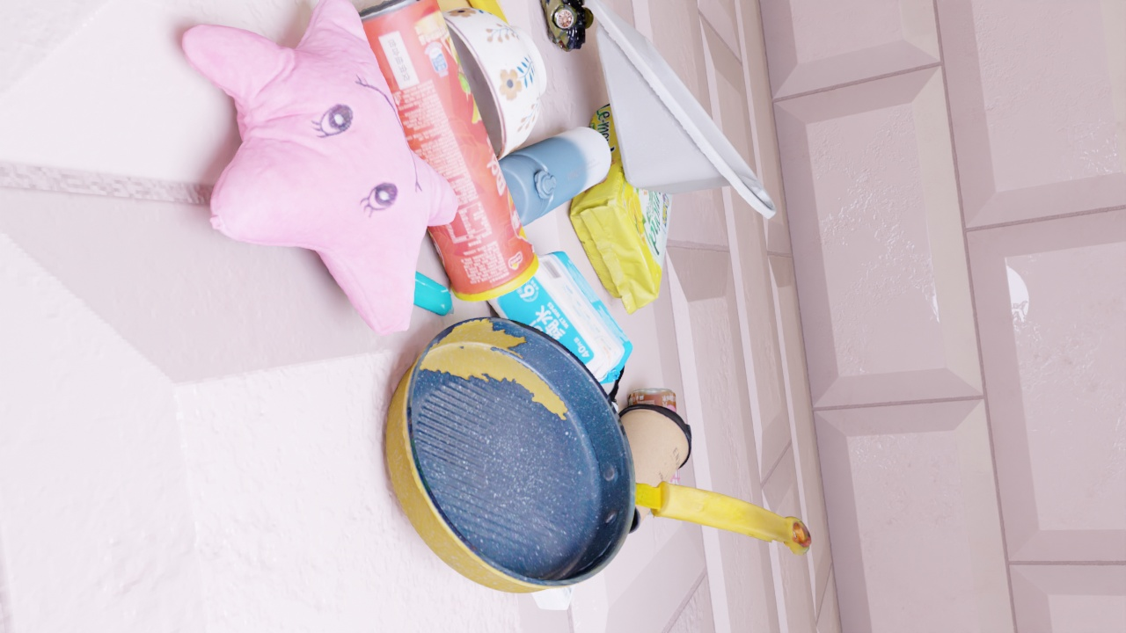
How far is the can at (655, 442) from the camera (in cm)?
96.5
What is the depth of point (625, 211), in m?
0.925
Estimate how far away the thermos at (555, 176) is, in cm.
75.6
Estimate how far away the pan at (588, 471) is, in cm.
59.6
